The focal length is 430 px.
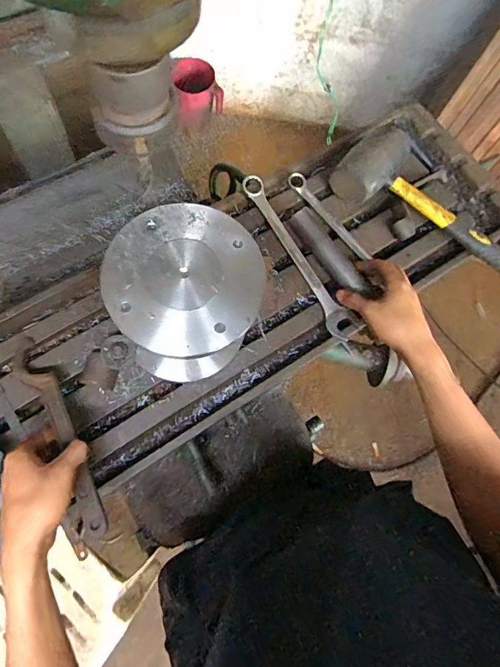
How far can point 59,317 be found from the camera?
556mm

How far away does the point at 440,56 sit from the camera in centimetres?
145.3

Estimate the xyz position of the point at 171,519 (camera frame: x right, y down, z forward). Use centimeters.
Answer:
(-12.3, 27.3, 67.7)

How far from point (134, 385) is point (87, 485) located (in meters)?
0.14

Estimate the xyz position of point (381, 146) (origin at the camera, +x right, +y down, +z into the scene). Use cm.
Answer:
(18.2, -26.7, 61.2)

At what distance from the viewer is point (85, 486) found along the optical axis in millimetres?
444

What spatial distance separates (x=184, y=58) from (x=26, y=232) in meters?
1.13

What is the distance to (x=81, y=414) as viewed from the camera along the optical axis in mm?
526

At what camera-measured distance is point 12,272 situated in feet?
2.33

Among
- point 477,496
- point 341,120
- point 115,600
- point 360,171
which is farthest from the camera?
point 341,120

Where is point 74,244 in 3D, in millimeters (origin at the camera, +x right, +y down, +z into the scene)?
(-323, -163, 746)

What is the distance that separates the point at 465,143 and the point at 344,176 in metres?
0.96

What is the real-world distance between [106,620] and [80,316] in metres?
0.76

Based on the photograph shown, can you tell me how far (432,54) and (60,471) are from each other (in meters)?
1.69

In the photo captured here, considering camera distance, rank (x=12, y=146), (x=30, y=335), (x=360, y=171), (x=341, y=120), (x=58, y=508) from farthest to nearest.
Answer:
(x=341, y=120)
(x=12, y=146)
(x=360, y=171)
(x=30, y=335)
(x=58, y=508)

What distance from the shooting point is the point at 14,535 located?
379 millimetres

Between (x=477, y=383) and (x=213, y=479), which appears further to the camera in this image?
(x=477, y=383)

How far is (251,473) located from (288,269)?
335mm

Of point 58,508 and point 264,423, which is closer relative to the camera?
point 58,508

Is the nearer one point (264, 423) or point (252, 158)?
point (264, 423)

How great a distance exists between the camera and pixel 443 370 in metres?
0.50

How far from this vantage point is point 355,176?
61.2 centimetres

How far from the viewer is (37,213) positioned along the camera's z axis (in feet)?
2.38
